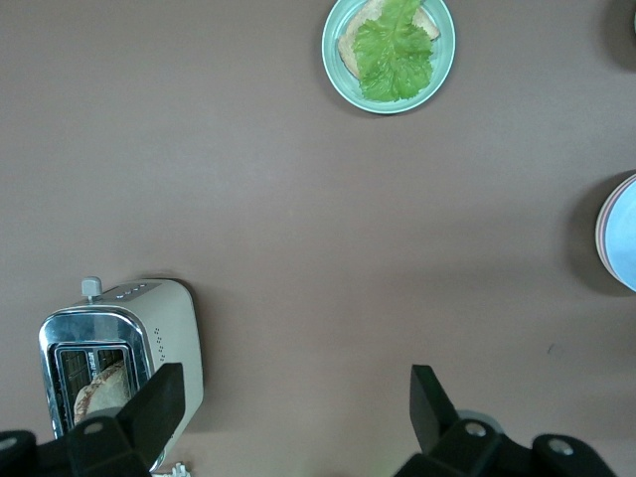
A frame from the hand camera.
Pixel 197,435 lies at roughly 70 cm from the camera.
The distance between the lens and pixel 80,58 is 62 cm.
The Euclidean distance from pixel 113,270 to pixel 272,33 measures 48 cm.
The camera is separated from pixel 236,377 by 68 cm.
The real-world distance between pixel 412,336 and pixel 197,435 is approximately 43 cm.
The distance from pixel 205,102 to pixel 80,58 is 22 cm.
